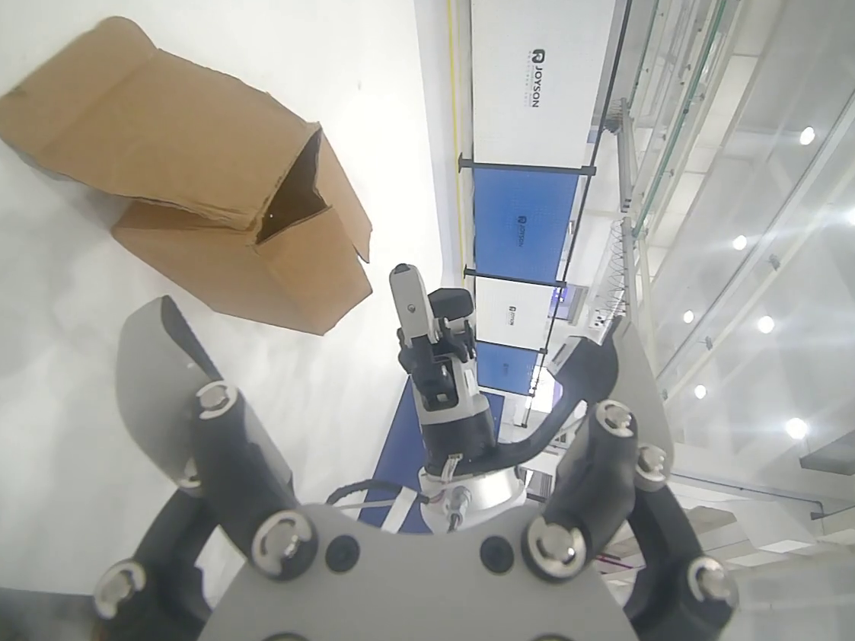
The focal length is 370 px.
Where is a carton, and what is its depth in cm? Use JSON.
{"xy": [180, 129], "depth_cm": 14.7}
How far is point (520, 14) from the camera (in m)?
2.375
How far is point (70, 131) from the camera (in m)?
0.133
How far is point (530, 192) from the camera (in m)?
3.354
